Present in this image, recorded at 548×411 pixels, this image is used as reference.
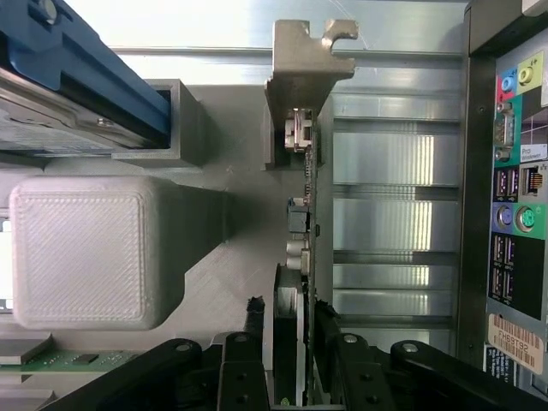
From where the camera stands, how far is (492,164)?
18.4cm

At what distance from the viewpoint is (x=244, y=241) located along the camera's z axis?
20.0 cm

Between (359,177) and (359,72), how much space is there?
6.4 centimetres

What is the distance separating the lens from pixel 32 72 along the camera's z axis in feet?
0.241

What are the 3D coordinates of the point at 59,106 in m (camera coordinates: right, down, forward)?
(-0.060, -0.029, 0.094)

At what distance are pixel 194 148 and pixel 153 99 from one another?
41 millimetres

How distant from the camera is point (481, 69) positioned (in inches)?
7.21

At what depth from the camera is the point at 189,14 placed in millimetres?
202

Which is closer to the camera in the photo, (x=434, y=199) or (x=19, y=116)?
(x=19, y=116)

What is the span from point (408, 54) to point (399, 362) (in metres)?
0.179

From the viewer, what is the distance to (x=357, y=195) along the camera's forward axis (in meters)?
0.205

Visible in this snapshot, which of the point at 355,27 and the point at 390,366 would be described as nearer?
the point at 355,27

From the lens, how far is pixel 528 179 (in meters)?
0.159

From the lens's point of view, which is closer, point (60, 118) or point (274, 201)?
point (60, 118)

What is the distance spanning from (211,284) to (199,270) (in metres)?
0.011

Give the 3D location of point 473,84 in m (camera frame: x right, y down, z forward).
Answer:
(0.110, -0.069, 0.184)

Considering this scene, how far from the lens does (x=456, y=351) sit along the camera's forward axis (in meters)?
0.192
